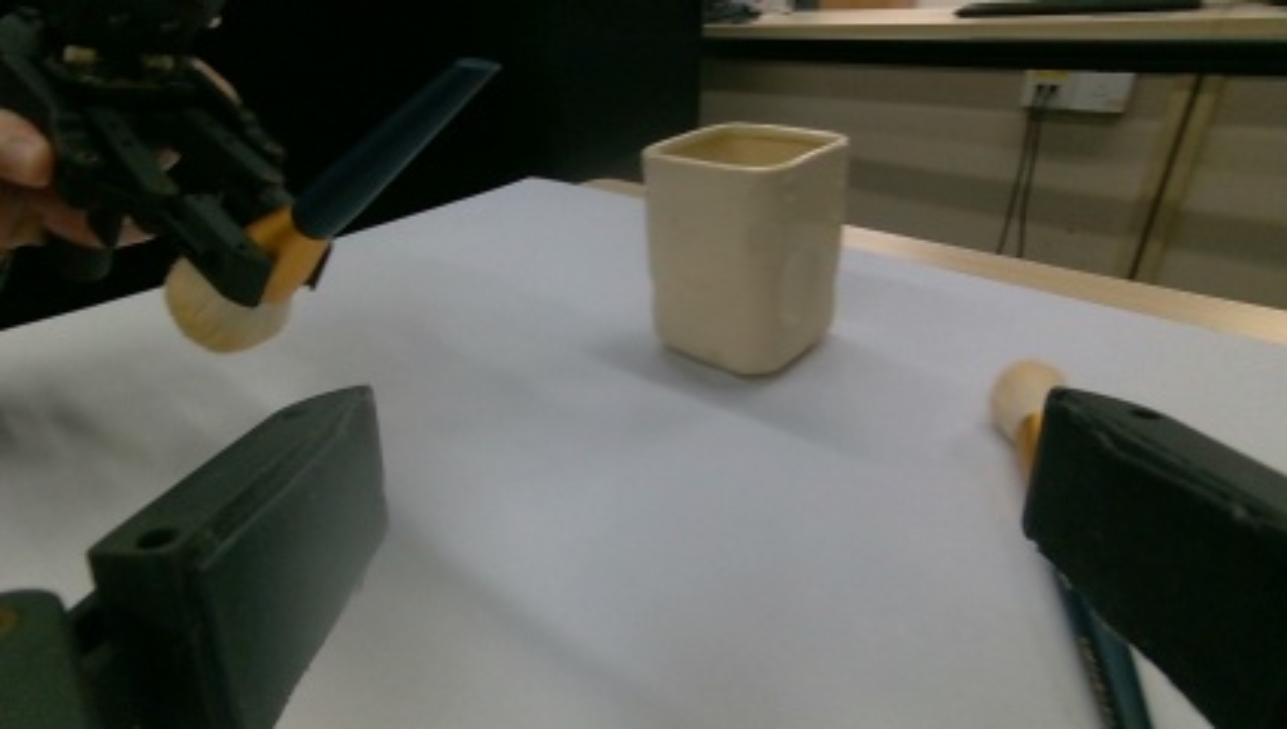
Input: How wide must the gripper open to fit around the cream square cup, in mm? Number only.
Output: 94
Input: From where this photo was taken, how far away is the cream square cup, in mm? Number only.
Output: 282
